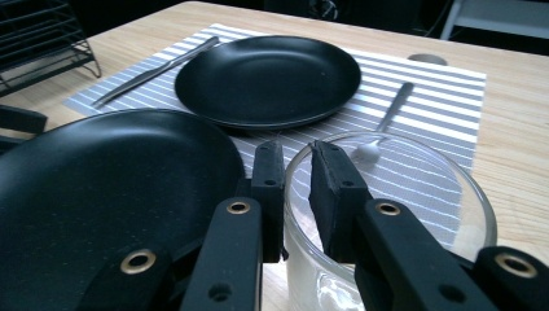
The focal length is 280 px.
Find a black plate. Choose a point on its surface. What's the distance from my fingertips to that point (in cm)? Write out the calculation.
Where the fingertips would meet: pixel (296, 171), depth ≈ 11.2 cm
Black plate: pixel (269, 82), depth ≈ 34.4 cm
Forward = object depth - fingertip depth = 34.4 - 11.2 = 23.2 cm
Right of the fingertips ≈ -1.4 cm
Down from the fingertips ≈ -9.6 cm
Total distance = √(forward² + right² + down²) = √(23.2² + (-1.4)² + (-9.6)²) = 25.1 cm
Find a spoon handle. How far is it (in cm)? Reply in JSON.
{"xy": [407, 87], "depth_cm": 32.9}
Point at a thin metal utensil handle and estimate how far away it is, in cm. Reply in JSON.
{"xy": [144, 77], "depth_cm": 37.9}
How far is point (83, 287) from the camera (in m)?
0.167
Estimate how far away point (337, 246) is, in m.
0.081
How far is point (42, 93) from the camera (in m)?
0.372
